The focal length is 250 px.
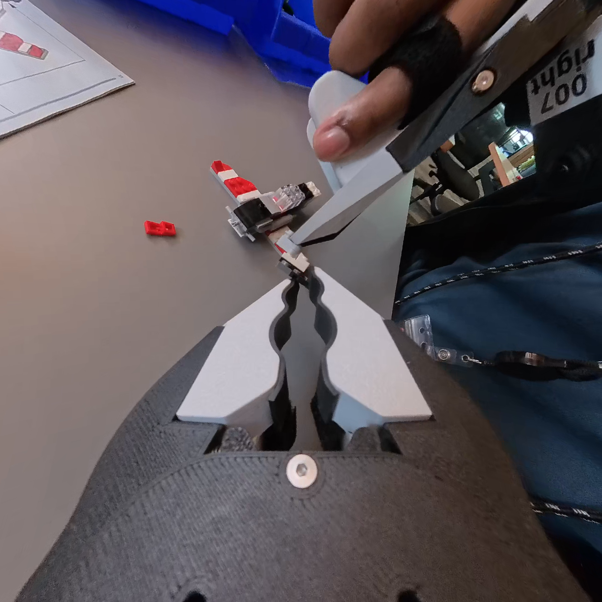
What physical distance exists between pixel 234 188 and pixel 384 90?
5.38 inches

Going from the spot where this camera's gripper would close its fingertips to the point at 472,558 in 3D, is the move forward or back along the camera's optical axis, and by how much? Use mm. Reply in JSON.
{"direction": "back", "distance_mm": 112}

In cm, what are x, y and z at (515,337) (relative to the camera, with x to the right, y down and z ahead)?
(16.2, 2.8, 19.0)

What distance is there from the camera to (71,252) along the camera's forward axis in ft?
0.435

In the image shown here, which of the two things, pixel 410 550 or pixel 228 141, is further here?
pixel 228 141

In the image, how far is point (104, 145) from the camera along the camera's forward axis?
16.7 centimetres

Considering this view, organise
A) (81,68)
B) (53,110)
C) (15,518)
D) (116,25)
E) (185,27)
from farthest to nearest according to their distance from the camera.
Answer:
(185,27) → (116,25) → (81,68) → (53,110) → (15,518)

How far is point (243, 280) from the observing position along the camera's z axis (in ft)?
0.601

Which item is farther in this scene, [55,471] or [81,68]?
[81,68]

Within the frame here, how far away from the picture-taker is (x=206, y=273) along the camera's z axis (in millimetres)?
170

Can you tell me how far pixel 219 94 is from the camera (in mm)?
257

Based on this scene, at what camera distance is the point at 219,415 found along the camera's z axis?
0.064 meters

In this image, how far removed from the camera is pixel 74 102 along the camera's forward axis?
16.6 cm

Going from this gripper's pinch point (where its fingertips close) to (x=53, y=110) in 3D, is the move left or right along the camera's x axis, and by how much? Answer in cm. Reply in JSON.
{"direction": "left", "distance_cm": 15.4}

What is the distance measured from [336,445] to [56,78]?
0.998ft

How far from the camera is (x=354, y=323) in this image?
9.5cm

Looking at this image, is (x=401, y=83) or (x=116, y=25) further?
(x=116, y=25)

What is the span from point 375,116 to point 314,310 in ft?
0.442

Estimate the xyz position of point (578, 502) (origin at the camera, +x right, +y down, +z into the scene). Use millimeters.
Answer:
(162, 117, 147)

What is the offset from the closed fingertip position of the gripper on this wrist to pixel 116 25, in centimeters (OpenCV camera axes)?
(-15.8, -22.0, 6.4)

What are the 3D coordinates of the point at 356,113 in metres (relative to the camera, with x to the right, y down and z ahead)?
(0.023, -0.079, 0.107)

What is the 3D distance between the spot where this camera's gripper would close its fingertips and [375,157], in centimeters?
7.0

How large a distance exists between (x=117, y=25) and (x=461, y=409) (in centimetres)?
36.5

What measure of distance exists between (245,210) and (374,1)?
0.122 meters

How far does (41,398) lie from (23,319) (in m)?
0.037

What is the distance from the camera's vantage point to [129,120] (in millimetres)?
185

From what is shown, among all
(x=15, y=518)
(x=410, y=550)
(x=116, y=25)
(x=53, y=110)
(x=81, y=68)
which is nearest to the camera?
(x=410, y=550)
